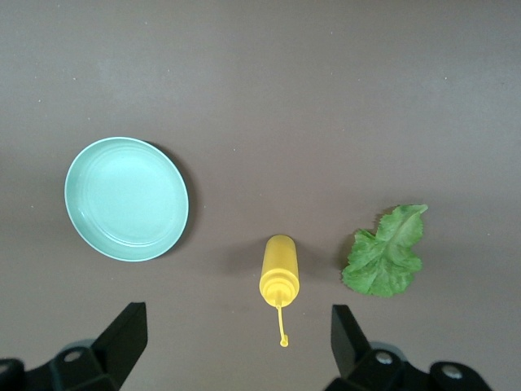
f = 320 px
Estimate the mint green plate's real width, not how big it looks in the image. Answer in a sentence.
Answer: The physical width of the mint green plate comes out to 199mm.
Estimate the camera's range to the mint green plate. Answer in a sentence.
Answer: The z-distance from the camera to the mint green plate is 502mm.
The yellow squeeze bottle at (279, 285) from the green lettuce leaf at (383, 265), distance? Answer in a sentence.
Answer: Measured in 3D, the distance from the yellow squeeze bottle at (279, 285) to the green lettuce leaf at (383, 265) is 246mm.
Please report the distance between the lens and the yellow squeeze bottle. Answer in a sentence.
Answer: The z-distance from the camera to the yellow squeeze bottle is 314mm.
